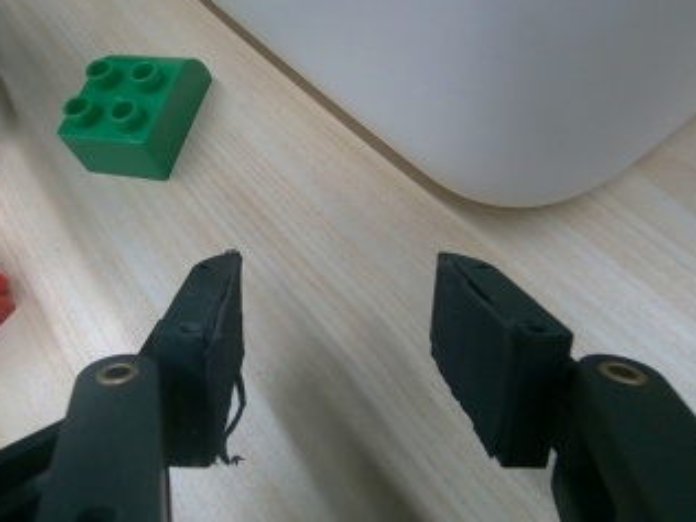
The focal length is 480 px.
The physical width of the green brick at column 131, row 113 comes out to 0.04m.
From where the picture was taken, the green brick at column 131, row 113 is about 0.15m away.
